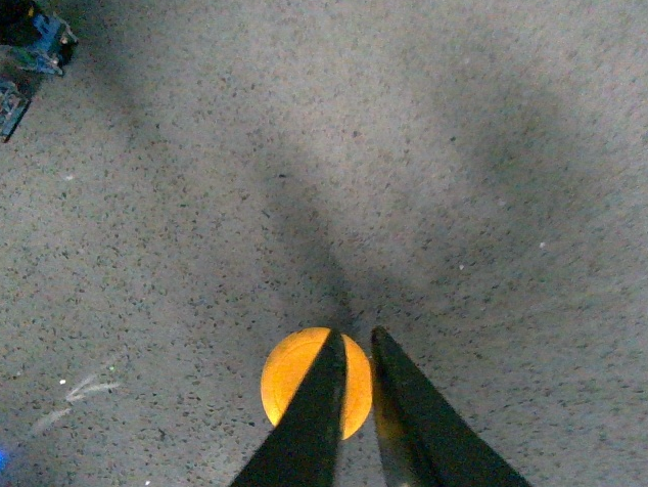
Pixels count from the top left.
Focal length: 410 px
Query: Measure how far point column 77, row 67 and point column 554, row 21 are from each other. I need it in inches. Return JSON.
Result: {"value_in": 11.6}
Query: How far does point column 221, row 62 sit from point column 315, row 82? I need it in inches. Return JSON.
Result: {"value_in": 2.4}
Query: How far does the camera sit from point column 204, row 192? I need it in inches. Return JSON.
Result: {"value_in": 8.9}
Query: Please tell me the depth of point column 236, row 174 as seen from the camera. I need it in inches. Return JSON.
Result: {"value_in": 9.0}
Query: what is distance of point column 77, row 67 to the camera
I need it in inches. Return JSON.
Result: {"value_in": 10.1}
